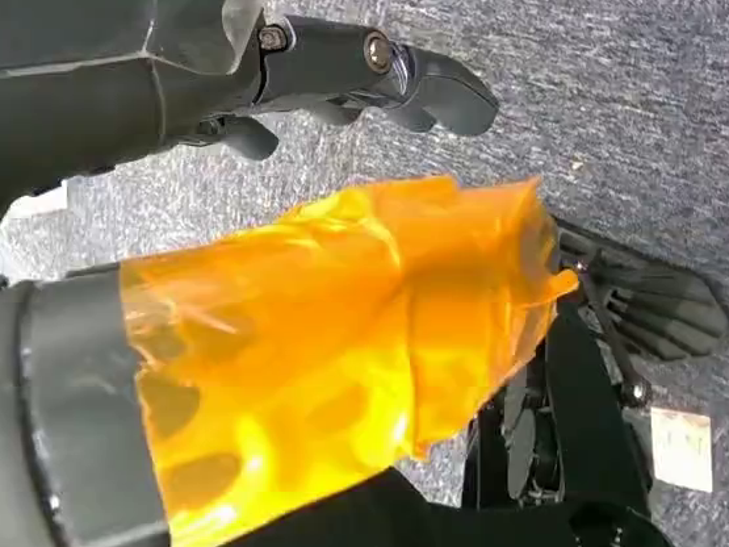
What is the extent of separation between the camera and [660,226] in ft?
1.854

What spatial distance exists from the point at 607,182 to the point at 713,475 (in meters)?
0.329

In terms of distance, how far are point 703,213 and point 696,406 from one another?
0.668 feet

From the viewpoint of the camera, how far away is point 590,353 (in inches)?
16.20

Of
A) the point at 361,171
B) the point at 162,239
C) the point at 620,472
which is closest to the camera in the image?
the point at 620,472

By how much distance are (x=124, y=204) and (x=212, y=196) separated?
32.8 centimetres

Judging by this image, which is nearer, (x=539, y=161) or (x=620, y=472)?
(x=620, y=472)

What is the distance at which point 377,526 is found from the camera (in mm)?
186

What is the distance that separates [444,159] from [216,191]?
473mm

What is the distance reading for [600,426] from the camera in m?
0.348

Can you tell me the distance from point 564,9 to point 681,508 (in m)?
0.553

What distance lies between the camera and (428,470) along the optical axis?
86.1cm

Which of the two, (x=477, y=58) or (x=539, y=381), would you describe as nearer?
(x=539, y=381)

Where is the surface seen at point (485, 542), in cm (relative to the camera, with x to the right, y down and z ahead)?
(5.2, 11.6, 24.5)

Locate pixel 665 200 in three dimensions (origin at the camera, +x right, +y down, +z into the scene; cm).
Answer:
(29.3, -7.1, 55.6)

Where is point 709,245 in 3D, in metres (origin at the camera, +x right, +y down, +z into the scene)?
(0.329, -0.027, 0.543)

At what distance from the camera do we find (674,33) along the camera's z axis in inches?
20.19

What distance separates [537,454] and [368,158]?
20.19 inches

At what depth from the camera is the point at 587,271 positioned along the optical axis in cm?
59.2

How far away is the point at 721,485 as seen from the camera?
0.602 m

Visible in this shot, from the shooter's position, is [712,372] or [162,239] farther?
[162,239]

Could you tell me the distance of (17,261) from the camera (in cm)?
169.1

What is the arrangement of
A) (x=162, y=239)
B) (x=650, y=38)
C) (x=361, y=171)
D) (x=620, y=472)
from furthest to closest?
(x=162, y=239), (x=361, y=171), (x=650, y=38), (x=620, y=472)
